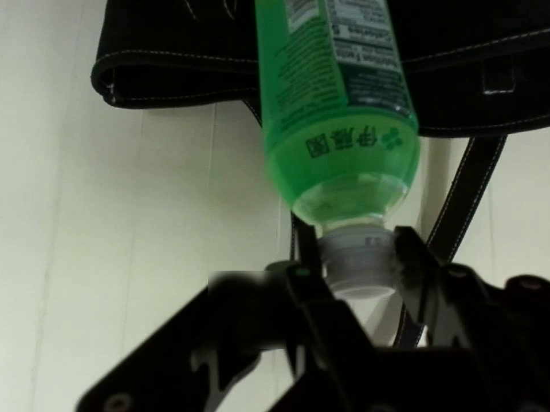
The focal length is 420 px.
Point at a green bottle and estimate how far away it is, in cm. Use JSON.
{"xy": [336, 114], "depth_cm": 15.2}
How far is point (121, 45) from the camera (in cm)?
31.1
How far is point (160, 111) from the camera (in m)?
0.472
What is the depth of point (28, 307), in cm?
43.4
